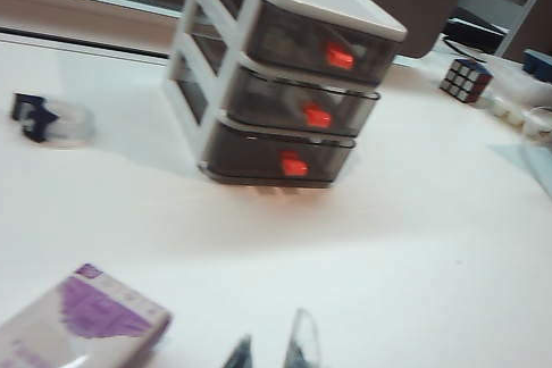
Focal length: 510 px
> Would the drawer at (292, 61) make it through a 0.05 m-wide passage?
Yes
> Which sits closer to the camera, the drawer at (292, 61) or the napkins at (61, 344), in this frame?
The napkins
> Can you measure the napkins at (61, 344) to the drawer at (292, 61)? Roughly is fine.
About 0.25 m
